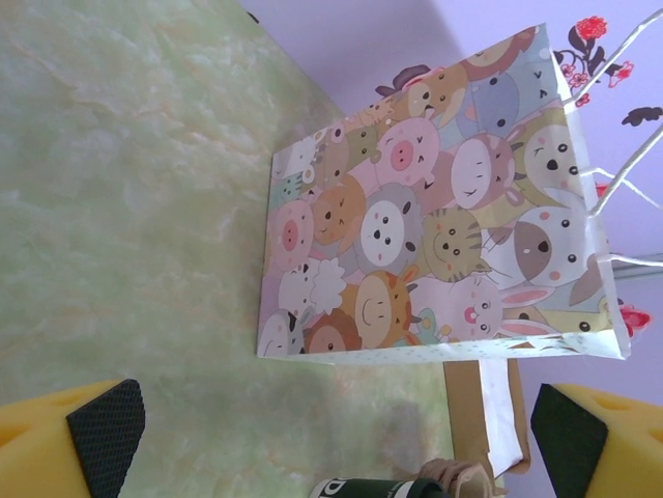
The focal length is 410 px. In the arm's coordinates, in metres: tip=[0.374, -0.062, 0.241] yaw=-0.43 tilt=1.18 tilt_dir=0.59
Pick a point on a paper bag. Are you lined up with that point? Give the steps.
Paper bag: at (433, 236)
Where the gripper would land, going straight down: (20, 397)
Error right in the image ≈ 0.163 m
Error up in the image ≈ 0.109 m
Image right, in the arm's axes = (cos(yaw), sin(yaw)) = (cos(-0.43), sin(-0.43)) = (0.909, -0.417)
Image up, in the arm's axes = (-sin(yaw), cos(yaw)) = (0.417, 0.909)
Move = error right × image right + error up × image up = 0.163 × (0.909, -0.417) + 0.109 × (0.417, 0.909) = (0.194, 0.031) m
New position = tip + move = (0.374, -0.062) + (0.194, 0.031) = (0.568, -0.031) m
Distance to move = √(0.194² + 0.031²) = 0.196 m
Lined up (within 0.02 m)? 0.196 ≥ 0.02, so no
